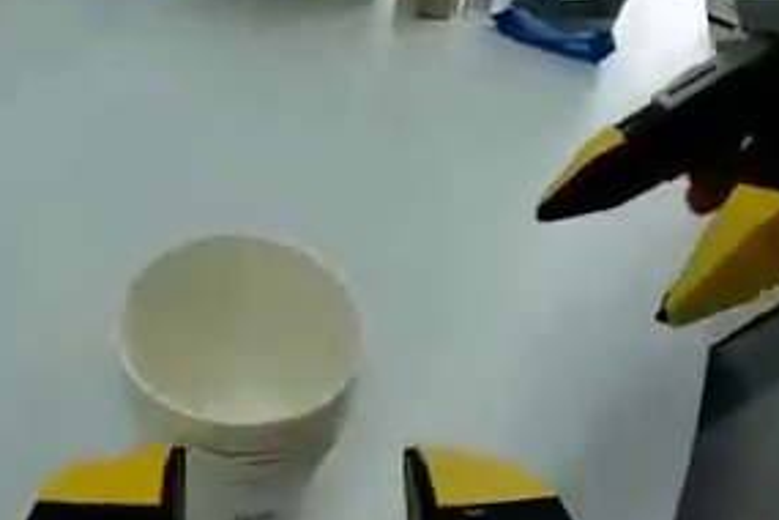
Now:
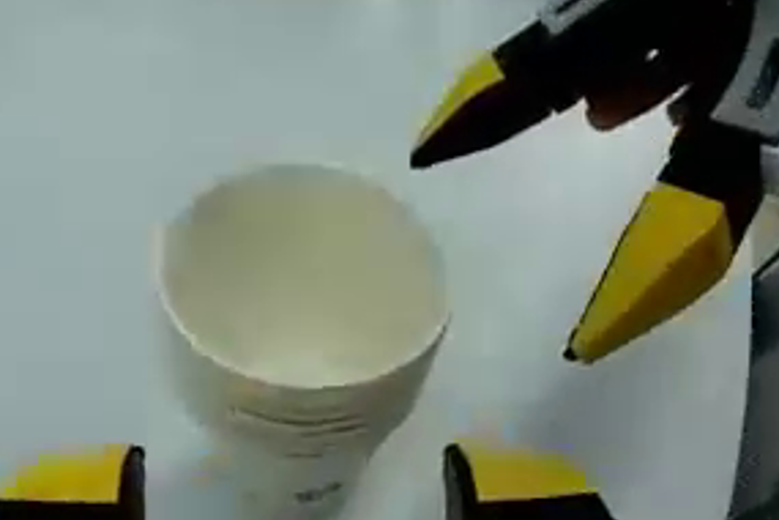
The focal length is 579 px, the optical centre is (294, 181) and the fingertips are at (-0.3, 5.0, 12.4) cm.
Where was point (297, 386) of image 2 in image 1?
[228, 423]
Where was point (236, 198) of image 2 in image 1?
[186, 264]
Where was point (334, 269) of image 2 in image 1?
[271, 325]
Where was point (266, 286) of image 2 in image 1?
[209, 336]
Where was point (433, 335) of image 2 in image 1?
[343, 382]
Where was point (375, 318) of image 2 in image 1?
[295, 367]
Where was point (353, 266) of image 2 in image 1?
[288, 323]
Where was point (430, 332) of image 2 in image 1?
[341, 380]
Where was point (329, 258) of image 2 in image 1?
[268, 316]
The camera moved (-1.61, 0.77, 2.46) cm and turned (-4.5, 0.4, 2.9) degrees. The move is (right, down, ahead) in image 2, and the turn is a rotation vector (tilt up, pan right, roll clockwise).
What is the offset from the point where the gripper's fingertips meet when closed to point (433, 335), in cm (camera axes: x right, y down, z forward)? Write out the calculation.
Same point in image 1: (343, 382)
Lens distortion: small
With the camera's turn undone = (343, 382) rotated by (4.5, -0.4, -2.9) degrees = (347, 330)
Disparity in x = 347 - 433 = -86 px
Pixels from centre = 347 - 294 = 53 px
Depth = (focal length * move right - pixels from centre * move ahead) / disparity = (579 * (-1.61) - 53 * 2.46) / (-86) = (-932.19 - 130.38) / (-86) = -1062.57 / (-86) = 12.4 cm
Right of the camera ≈ 3.1 cm
Down from the camera ≈ 3.4 cm
From the fingertips = (right, down, depth) - fingertips = (3.1, 3.4, 12.4) - (-0.3, 5.0, 12.4) = (3.4, -1.6, 0.0) cm
If I closed now, would that point be between the fingertips? maybe
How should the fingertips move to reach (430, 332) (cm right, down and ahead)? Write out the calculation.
Same point in image 1: (341, 380)
Lens distortion: small
With the camera's turn undone = (341, 380) rotated by (4.5, -0.4, -2.9) degrees = (345, 328)
Disparity in x = 345 - 430 = -85 px
Pixels from centre = 345 - 294 = 51 px
Depth = (focal length * move right - pixels from centre * move ahead) / disparity = (579 * (-1.61) - 51 * 2.46) / (-85) = (-932.19 - 125.46) / (-85) = -1057.65 / (-85) = 12.4 cm
Right of the camera ≈ 3.1 cm
Down from the camera ≈ 3.4 cm
From the fingertips = (right, down, depth) - fingertips = (3.1, 3.4, 12.4) - (-0.3, 5.0, 12.4) = (3.4, -1.6, 0.0) cm
If I closed now, would that point be between the fingertips? maybe
